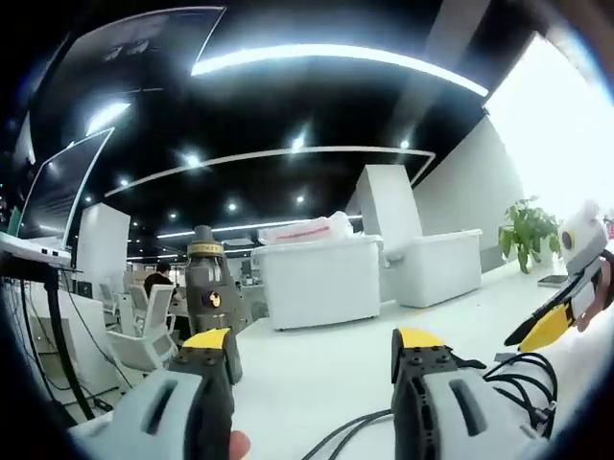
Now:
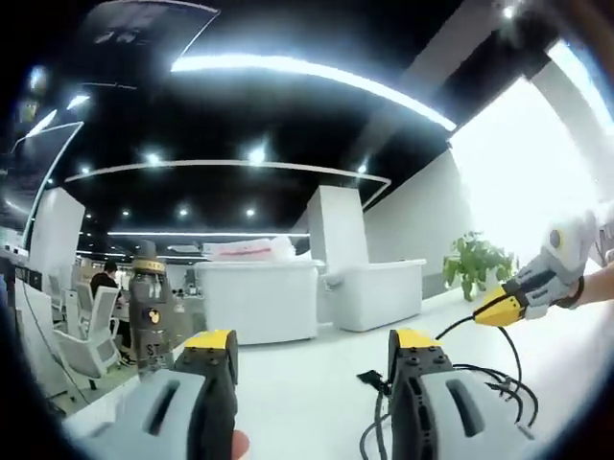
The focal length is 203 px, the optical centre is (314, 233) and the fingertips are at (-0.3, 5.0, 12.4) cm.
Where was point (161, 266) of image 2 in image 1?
[219, 249]
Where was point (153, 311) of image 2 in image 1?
[213, 295]
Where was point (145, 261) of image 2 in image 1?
[201, 244]
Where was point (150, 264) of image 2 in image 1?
[207, 248]
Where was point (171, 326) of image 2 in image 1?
[233, 309]
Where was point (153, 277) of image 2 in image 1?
[212, 260]
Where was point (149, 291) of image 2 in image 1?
[208, 275]
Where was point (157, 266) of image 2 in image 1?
[215, 249]
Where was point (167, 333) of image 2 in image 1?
[229, 317]
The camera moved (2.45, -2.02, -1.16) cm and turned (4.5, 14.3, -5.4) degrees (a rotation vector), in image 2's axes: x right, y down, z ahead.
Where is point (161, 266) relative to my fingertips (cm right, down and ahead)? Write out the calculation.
Match in image 1: (219, 249)
Lens distortion: too large to triangulate
Estimated depth ≈ 24.7 cm
Right of the camera ≈ -23.8 cm
Down from the camera ≈ 5.2 cm
Offset = (right, down, depth) - fingertips = (-23.8, 5.2, 24.7) - (-0.3, 5.0, 12.4) = (-23.5, 0.2, 12.3) cm
Between the fingers? no
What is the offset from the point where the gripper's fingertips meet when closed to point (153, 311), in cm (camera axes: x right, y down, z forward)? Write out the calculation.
Match in image 1: (213, 295)
Lens distortion: too large to triangulate
Estimated depth ≈ 20.2 cm
Right of the camera ≈ -22.8 cm
Down from the camera ≈ 11.1 cm
Offset = (right, down, depth) - fingertips = (-22.8, 11.1, 20.2) - (-0.3, 5.0, 12.4) = (-22.5, 6.1, 7.8) cm
Between the fingers? no
